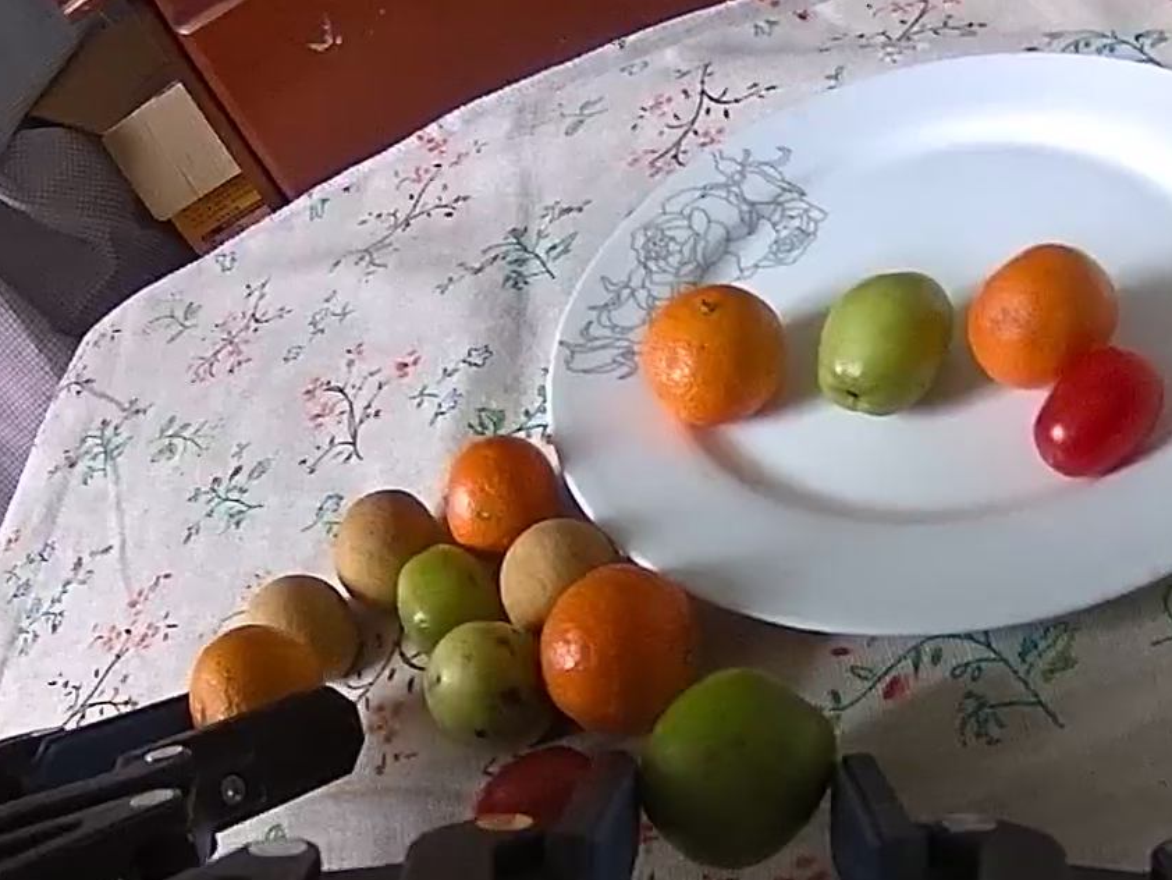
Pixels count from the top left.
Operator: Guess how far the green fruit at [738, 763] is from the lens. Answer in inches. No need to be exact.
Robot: approximately 6 inches
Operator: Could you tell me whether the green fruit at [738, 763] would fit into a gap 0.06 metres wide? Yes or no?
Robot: yes
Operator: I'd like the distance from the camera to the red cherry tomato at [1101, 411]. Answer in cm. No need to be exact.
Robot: approximately 19 centimetres
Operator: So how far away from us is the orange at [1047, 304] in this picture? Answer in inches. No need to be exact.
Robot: approximately 8 inches
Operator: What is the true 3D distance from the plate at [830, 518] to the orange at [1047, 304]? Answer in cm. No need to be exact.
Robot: approximately 6 centimetres
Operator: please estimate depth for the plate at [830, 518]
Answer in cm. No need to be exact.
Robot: approximately 22 centimetres
